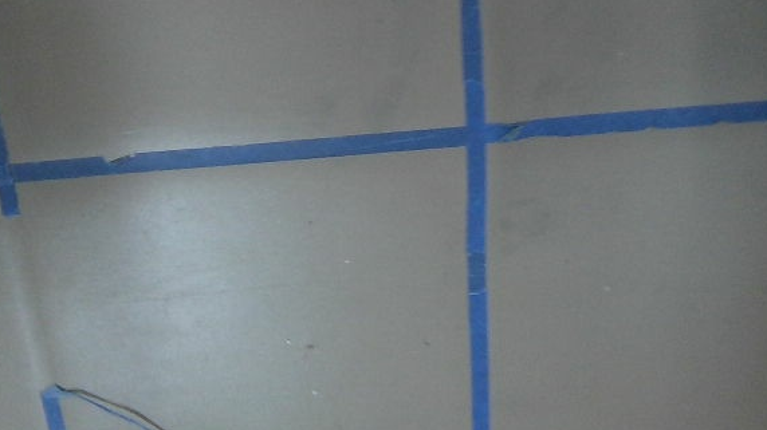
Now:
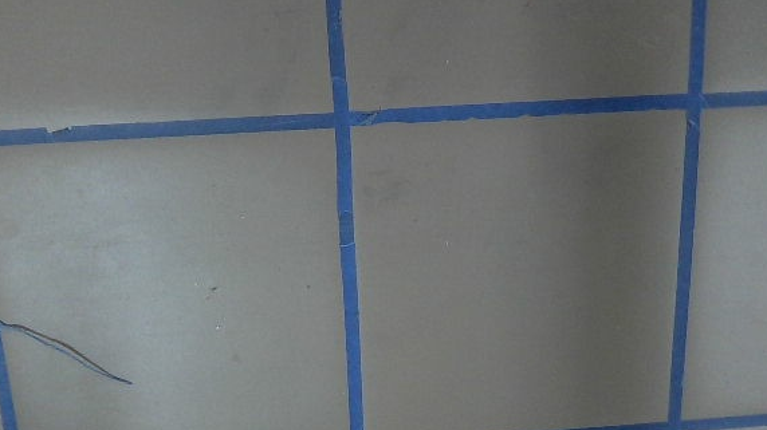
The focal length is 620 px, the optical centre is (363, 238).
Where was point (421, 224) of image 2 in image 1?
[574, 266]
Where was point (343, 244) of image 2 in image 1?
[473, 292]
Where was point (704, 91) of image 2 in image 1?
out of view
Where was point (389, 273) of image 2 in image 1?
[530, 327]
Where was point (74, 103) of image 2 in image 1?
[136, 124]
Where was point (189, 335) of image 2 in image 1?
[282, 401]
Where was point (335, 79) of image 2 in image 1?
[469, 84]
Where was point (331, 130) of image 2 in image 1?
[462, 149]
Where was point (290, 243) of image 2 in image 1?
[406, 291]
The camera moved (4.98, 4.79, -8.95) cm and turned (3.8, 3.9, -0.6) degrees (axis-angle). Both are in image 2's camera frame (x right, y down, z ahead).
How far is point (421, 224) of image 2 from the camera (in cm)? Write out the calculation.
Same point in image 1: (574, 266)
Lens distortion: small
Corrected for the turn = (574, 266) rotated by (-3.8, -3.9, 0.6) degrees = (528, 308)
Parallax in x = 528 - 421 = 107 px
Pixels from centre = 528 - 363 = 165 px
Depth = (focal length · move right - pixels from centre · move ahead) / parallax = (620 · 4.98 - 165 · (-8.95)) / 107 = (3087.6 - (-1476.75)) / 107 = 4564.35 / 107 = 42.7 cm
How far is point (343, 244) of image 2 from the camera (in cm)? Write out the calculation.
Same point in image 1: (473, 292)
Lens distortion: small
Corrected for the turn = (473, 292) rotated by (-3.8, -3.9, 0.6) degrees = (430, 334)
Parallax in y = 334 - 244 = 90 px
Pixels from centre = 334 - 238 = 96 px
Depth = (focal length · move down - pixels from centre · move ahead) / parallax = (620 · 4.79 - 96 · (-8.95)) / 90 = (2969.8 - (-859.2)) / 90 = 3829 / 90 = 42.5 cm
